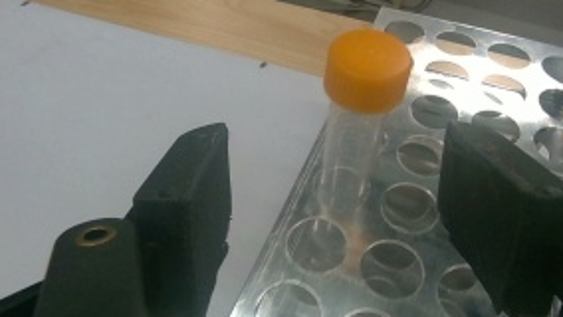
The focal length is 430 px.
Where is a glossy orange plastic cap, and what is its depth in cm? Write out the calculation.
Location: (371, 62)
Edges: (360, 112), (375, 30)
Size in pixels = √((375 − 360)² + (112 − 30)²) = 83 px
Physical size ≈ 2.1 cm
Distance from the camera = focal length × physical size ÷ size in pixels = 430 × 2.1 ÷ 83 = 10.9 cm
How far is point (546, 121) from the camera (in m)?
0.168
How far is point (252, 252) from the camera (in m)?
0.210
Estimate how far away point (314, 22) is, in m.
0.358
